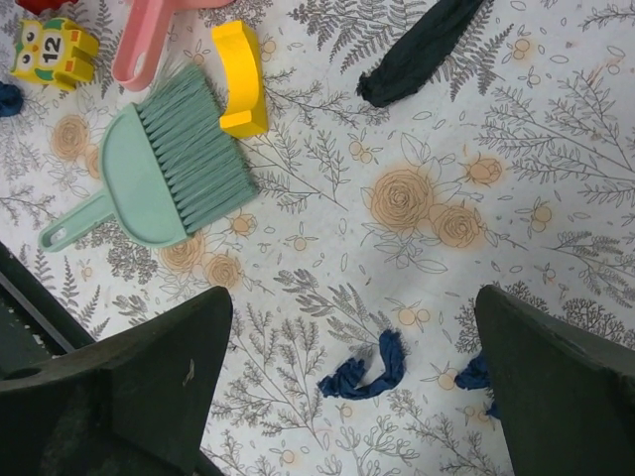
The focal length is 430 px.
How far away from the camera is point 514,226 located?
0.258 metres

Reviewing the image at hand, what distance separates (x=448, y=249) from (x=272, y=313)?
0.431 feet

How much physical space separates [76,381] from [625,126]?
293 mm

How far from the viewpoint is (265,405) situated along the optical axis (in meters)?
0.307

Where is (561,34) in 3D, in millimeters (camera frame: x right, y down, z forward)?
(153, -128, 256)

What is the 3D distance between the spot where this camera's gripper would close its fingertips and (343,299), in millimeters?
146

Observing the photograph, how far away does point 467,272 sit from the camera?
266mm

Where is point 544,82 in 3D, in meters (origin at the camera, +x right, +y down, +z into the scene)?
(0.142, -0.098, 0.257)

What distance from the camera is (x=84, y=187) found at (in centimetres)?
37.5

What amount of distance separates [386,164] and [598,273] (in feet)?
0.485

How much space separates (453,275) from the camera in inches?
10.58

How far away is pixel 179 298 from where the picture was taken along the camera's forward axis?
0.337 meters

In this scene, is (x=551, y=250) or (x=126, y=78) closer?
(x=551, y=250)

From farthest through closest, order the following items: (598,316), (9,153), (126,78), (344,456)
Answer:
(9,153) → (126,78) → (344,456) → (598,316)

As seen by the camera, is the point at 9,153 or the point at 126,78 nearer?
the point at 126,78

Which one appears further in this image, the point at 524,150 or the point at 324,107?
the point at 324,107

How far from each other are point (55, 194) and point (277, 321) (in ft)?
0.759

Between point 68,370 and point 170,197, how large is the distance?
10.66 inches

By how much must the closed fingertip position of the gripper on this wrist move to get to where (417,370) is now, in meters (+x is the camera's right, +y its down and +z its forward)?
(0.052, 0.066, 0.124)

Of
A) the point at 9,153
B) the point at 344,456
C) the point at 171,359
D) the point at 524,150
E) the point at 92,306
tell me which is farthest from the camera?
the point at 9,153

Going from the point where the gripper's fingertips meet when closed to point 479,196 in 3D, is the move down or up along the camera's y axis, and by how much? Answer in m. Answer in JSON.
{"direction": "up", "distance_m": 0.046}

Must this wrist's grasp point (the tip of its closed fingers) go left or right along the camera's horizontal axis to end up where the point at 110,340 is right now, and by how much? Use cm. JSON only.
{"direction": "left", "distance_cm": 5.9}

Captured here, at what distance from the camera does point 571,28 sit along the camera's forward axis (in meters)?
0.254

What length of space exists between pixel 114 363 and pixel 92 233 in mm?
321

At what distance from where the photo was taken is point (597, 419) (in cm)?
7.1

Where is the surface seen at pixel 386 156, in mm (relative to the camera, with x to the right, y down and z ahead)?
(47, -55, 289)

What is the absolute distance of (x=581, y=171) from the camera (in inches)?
9.72
